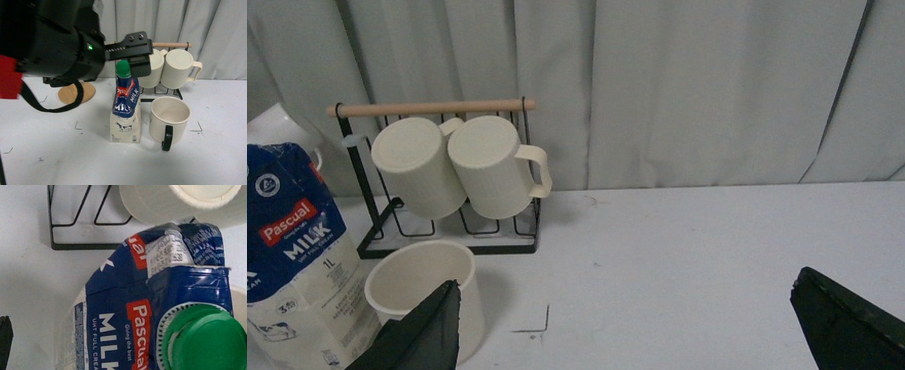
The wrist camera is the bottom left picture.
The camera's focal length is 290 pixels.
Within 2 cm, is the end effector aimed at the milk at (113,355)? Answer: no
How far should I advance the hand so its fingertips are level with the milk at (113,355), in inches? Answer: 0.7 in
